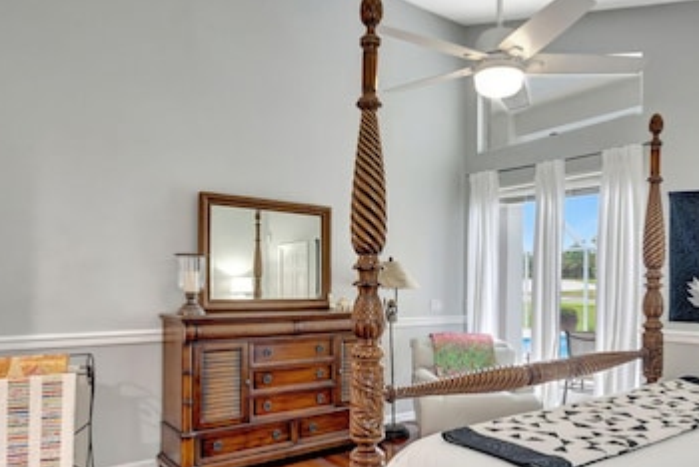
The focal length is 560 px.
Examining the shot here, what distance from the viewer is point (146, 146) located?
3674 mm

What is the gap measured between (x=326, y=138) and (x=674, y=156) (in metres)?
2.49

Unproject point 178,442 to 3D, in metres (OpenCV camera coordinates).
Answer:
(-0.99, 1.24, 3.29)

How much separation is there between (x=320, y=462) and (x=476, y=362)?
134 cm

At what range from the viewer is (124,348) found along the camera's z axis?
3504 mm

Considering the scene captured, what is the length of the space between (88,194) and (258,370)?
1425 mm

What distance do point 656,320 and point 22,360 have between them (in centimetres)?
320

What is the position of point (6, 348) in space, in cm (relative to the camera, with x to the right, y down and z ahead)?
(-183, 64, 317)

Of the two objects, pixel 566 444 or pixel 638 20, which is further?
pixel 638 20

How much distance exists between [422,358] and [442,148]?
197cm

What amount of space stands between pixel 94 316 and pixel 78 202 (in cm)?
66

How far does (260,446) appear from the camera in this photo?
11.4 ft

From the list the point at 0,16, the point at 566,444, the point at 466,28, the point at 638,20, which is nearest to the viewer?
the point at 566,444

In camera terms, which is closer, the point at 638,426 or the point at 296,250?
the point at 638,426

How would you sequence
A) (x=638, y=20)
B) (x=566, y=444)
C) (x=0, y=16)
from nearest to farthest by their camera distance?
(x=566, y=444) < (x=0, y=16) < (x=638, y=20)

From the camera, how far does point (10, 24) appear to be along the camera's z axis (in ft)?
11.0

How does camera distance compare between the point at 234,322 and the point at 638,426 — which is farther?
the point at 234,322

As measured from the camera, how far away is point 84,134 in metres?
3.50

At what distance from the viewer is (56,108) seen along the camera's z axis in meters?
3.43

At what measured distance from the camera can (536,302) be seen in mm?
4474

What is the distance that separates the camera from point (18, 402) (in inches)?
113

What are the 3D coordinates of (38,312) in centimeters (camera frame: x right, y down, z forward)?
(-171, 46, 327)

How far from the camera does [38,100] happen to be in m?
3.39
